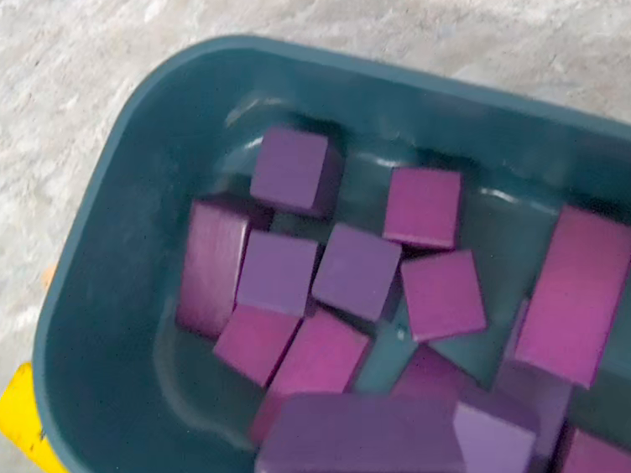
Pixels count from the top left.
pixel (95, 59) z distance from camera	12.2 in
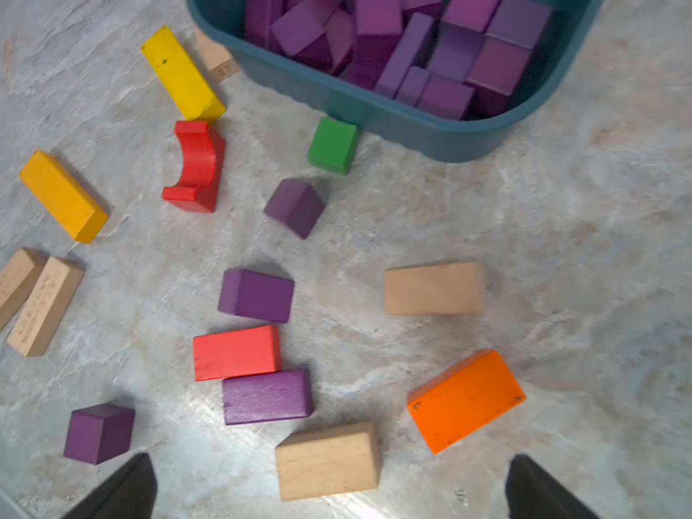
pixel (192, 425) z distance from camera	10.2 in
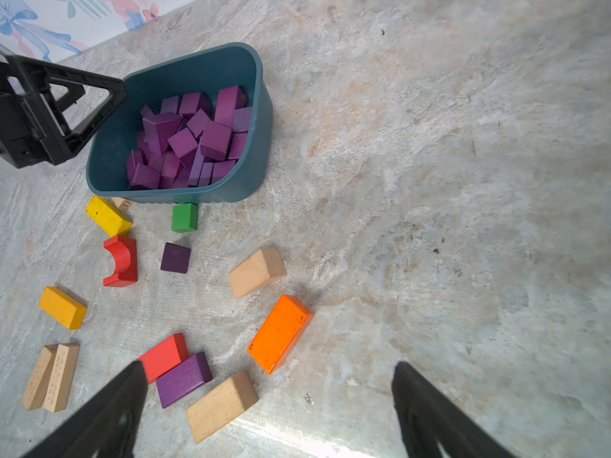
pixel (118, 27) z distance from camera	18.1 in
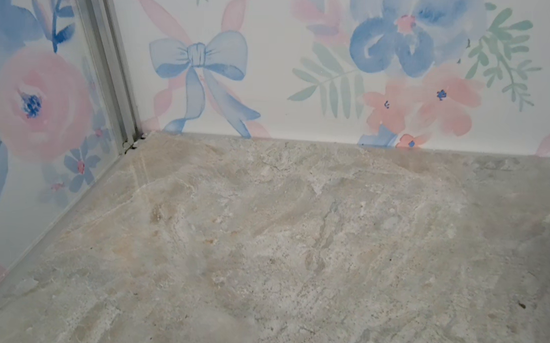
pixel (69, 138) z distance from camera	16.6 in
